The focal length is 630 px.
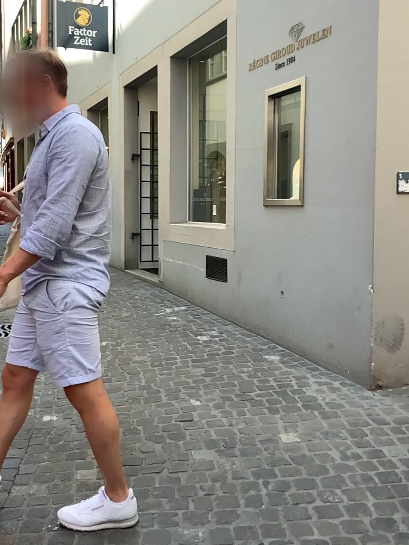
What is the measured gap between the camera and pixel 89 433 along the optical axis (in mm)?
2236

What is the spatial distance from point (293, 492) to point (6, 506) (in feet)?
3.62

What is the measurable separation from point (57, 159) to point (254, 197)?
287cm

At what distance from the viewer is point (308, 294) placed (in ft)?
13.6

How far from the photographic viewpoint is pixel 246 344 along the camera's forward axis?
4.55 metres

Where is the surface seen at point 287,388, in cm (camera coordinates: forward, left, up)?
(362, -47, -66)

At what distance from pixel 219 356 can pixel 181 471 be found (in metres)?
1.64

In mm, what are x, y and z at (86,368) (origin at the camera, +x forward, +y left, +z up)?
(2167, 406, -329)

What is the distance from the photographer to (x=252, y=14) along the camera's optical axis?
466 centimetres

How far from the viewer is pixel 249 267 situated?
192 inches

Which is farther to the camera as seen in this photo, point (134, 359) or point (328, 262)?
point (134, 359)

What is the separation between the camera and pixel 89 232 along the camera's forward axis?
2148 millimetres

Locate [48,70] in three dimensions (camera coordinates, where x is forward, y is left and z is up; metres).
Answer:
(2.11, 0.54, 0.70)

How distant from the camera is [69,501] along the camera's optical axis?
246 cm

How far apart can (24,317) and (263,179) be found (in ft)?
9.01

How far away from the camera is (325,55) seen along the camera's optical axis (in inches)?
150

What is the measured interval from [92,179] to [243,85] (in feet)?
9.88

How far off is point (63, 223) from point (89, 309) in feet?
1.05

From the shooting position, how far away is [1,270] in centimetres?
200
